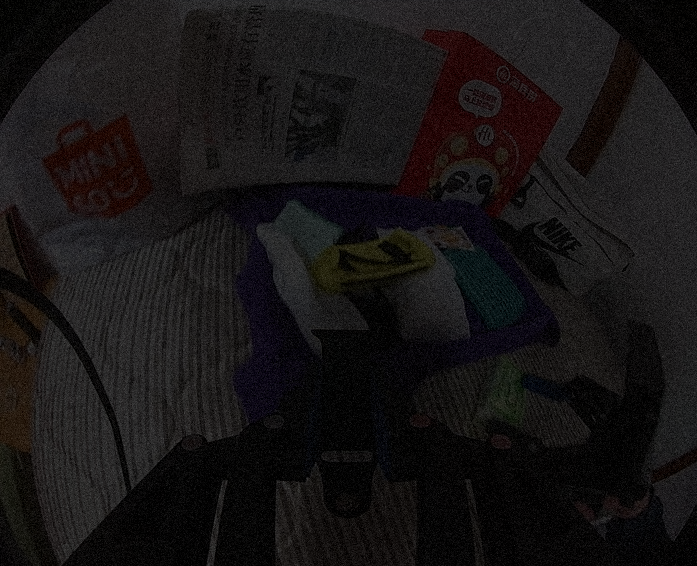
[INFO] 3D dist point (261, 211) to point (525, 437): 0.31 metres
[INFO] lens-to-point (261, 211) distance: 0.25 metres
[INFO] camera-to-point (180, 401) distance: 0.16 metres
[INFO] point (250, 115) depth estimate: 0.21 metres
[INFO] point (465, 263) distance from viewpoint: 0.30 metres
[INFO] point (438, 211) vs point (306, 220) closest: point (306, 220)
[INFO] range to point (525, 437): 0.15 metres
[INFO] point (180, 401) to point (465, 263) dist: 0.32 metres
